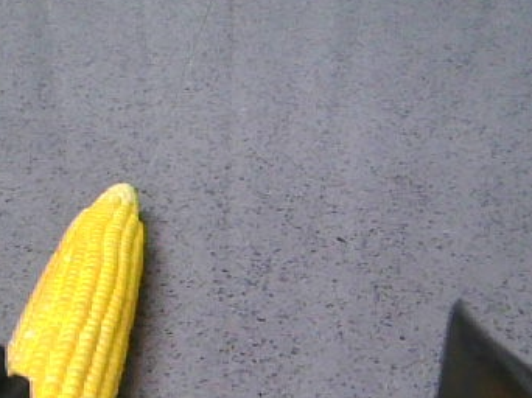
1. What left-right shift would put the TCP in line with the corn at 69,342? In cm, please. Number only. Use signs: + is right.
-6.4
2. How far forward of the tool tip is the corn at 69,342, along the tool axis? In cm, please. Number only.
17.4
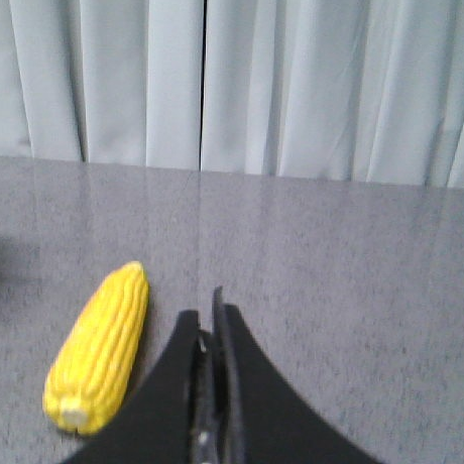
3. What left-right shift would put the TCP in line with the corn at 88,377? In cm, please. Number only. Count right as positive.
-7.4
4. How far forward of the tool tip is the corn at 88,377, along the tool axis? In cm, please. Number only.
15.5
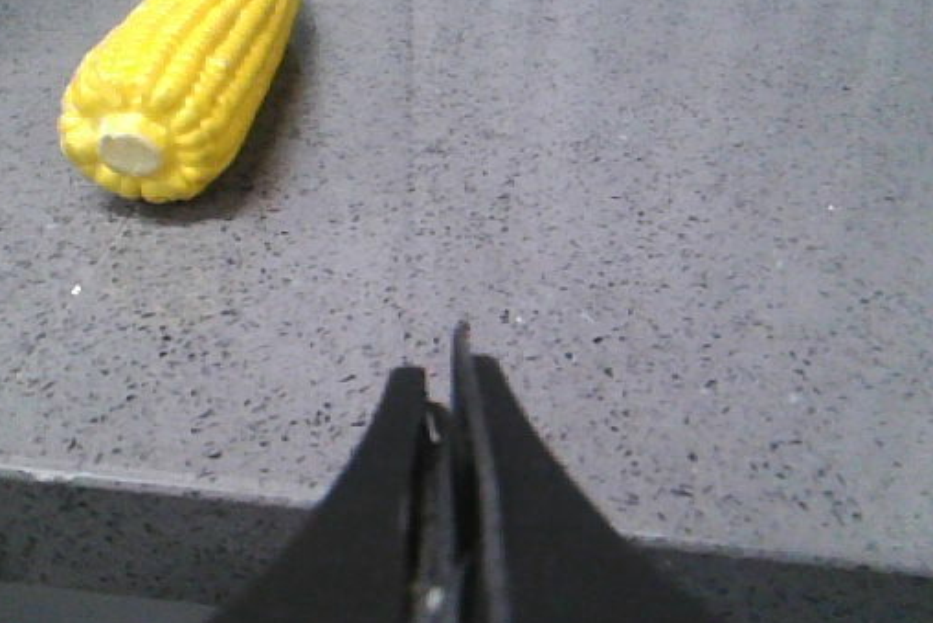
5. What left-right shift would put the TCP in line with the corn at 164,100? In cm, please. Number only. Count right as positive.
-7.6
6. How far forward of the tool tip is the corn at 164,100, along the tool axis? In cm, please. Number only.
14.1
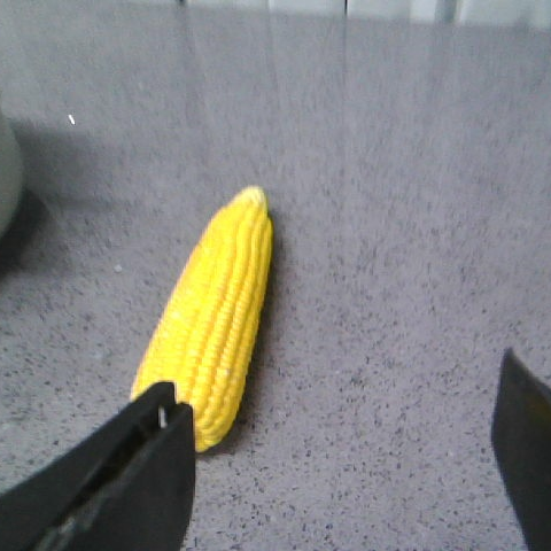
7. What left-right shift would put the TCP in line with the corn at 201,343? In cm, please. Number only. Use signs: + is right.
-6.5
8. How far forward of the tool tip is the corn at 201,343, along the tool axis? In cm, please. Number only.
14.2
